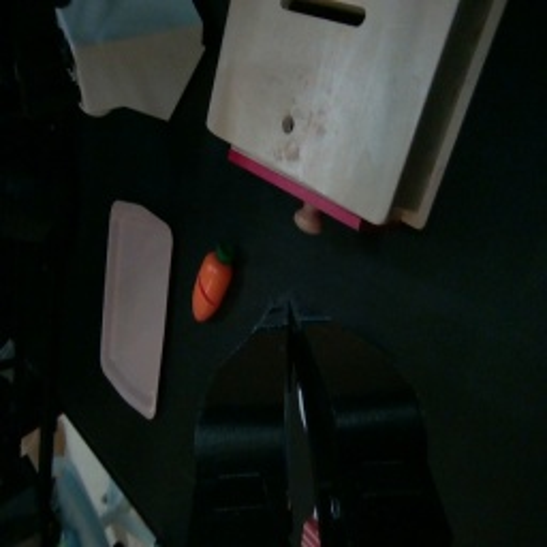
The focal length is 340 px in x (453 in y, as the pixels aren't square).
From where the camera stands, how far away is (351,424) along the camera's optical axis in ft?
0.23

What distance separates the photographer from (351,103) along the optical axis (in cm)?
19.1

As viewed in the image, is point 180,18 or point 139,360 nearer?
point 180,18

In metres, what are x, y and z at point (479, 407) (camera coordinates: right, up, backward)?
(0.158, -0.078, -0.257)

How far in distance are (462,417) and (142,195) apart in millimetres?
462

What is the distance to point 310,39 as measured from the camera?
0.20 metres

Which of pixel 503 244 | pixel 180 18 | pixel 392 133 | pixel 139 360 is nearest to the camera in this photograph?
pixel 392 133

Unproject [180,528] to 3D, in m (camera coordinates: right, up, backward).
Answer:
(-0.136, -0.278, -0.479)

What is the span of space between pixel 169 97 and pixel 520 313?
15.92 inches

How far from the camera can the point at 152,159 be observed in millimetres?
492

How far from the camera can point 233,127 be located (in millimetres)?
240

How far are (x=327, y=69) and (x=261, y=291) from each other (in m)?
0.22

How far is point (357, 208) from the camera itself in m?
0.19

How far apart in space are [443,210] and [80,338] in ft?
2.13

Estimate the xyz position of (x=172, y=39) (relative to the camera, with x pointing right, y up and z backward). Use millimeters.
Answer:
(-117, 198, -378)

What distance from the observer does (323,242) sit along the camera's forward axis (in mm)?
332

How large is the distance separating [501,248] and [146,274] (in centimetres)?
44.5

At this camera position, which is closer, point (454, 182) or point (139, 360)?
point (454, 182)

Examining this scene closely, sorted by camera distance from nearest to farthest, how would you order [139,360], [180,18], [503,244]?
1. [503,244]
2. [180,18]
3. [139,360]

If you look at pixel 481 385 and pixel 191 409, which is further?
pixel 191 409

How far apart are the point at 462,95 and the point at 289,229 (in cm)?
17.7

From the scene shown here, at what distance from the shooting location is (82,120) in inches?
24.20

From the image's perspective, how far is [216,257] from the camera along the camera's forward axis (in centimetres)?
38.7
